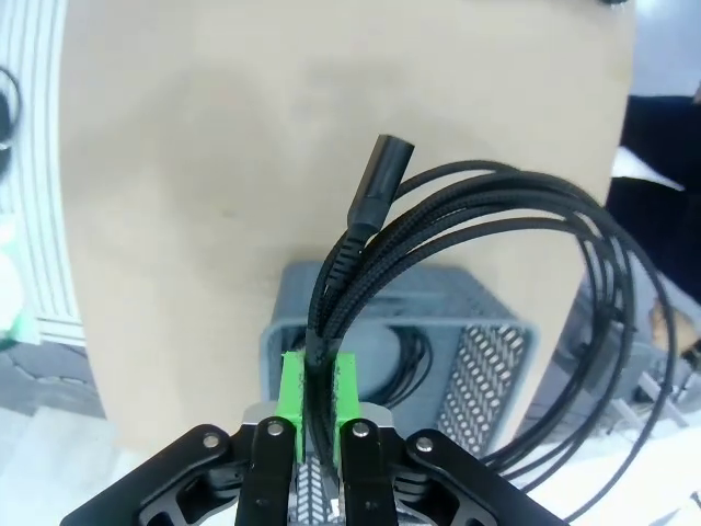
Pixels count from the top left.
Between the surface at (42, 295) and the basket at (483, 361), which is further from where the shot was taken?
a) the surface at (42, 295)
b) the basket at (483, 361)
a
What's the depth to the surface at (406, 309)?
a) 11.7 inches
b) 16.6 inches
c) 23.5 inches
a
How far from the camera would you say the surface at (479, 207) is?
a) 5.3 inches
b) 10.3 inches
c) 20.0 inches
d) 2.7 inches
a
